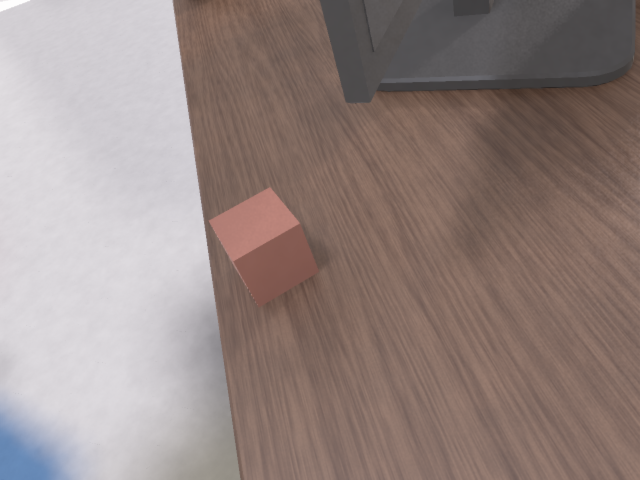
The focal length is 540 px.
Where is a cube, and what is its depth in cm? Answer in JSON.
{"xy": [265, 245], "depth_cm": 24.1}
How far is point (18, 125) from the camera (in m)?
2.638
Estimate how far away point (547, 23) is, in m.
0.352
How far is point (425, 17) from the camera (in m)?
0.402
